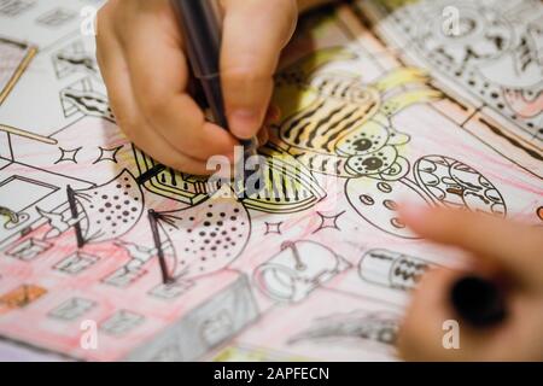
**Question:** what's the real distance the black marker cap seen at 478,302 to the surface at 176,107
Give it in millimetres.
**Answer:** My estimate is 83 mm.

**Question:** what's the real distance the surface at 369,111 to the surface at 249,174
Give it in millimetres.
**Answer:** My estimate is 44 mm.

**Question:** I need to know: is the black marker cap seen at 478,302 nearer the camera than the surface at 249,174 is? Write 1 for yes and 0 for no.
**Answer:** 1

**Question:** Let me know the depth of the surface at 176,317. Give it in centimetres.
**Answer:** The depth is 20.1 cm.

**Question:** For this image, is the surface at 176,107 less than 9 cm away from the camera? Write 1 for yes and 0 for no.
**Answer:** 0

